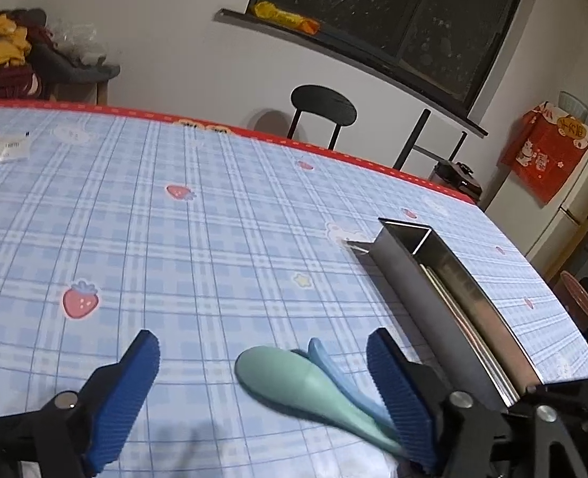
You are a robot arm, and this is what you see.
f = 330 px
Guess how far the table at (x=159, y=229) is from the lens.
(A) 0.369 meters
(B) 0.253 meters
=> (B) 0.253 meters
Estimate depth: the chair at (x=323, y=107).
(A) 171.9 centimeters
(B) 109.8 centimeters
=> (B) 109.8 centimeters
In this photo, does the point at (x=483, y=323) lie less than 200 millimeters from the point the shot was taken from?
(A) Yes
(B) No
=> (B) No
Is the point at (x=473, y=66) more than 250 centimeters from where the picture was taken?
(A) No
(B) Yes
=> (A) No
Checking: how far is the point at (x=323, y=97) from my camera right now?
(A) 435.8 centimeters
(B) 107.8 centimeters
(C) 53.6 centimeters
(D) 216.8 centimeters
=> (B) 107.8 centimeters
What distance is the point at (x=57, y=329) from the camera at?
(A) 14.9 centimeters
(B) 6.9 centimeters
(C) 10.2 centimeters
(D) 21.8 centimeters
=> (A) 14.9 centimeters
